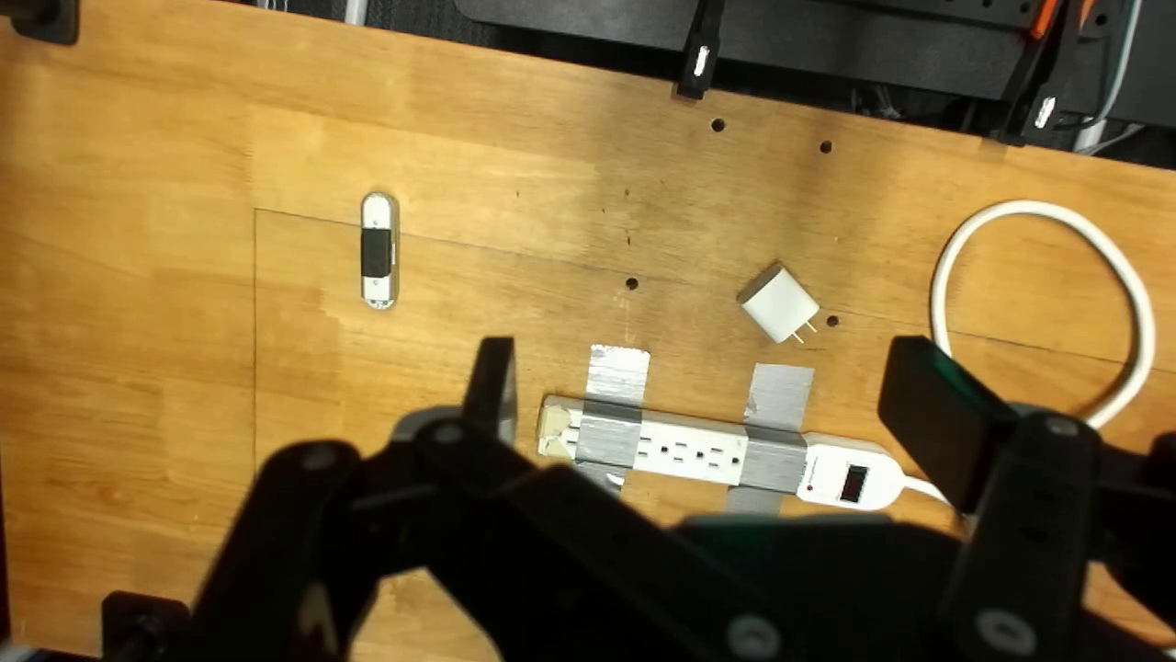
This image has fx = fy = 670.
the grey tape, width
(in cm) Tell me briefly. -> The true width of the grey tape is 4.7 cm.
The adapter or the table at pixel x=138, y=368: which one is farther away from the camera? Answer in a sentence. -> Between the adapter and the table, the more distant from the lens is the table.
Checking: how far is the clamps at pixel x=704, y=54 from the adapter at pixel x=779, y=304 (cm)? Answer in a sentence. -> The direct distance between the clamps and the adapter works out to 18.7 cm.
